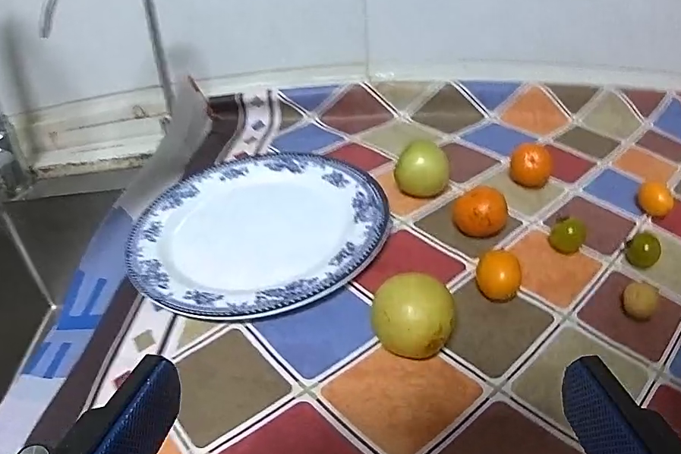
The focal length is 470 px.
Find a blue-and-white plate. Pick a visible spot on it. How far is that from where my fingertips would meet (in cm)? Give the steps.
Where the fingertips would meet: pixel (370, 349), depth ≈ 13.1 cm
Blue-and-white plate: pixel (256, 236), depth ≈ 37.3 cm
Ahead = object depth - fingertip depth = 37.3 - 13.1 = 24.2 cm
Right of the fingertips ≈ -9.3 cm
Down from the fingertips ≈ -2.7 cm
Distance = √(ahead² + right² + down²) = √(24.2² + (-9.3)² + (-2.7)²) = 26.1 cm
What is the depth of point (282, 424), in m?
0.237
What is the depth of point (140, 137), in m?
0.564
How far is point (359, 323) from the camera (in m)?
0.298
